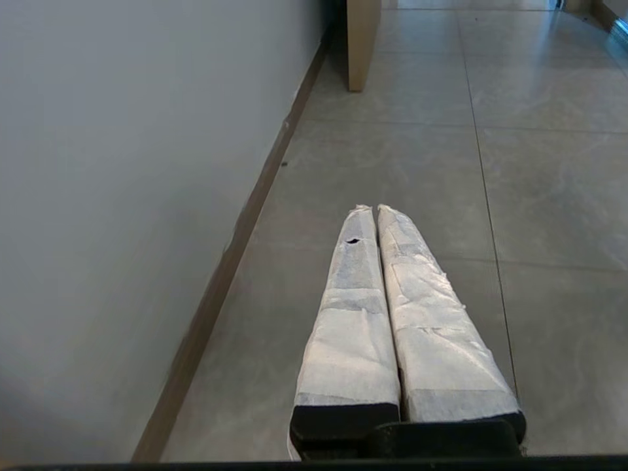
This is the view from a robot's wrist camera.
The camera's distance to the spot at pixel (x=103, y=157) comes out to 551mm.
Between the spot at pixel (x=42, y=201) and the spot at pixel (x=623, y=116), the object deeper in the scene is the spot at pixel (x=623, y=116).
From the viewpoint of this photo, the spot at pixel (x=534, y=150) is 1265mm away.
From the look of it, the spot at pixel (x=470, y=121) is 1416mm from the camera.
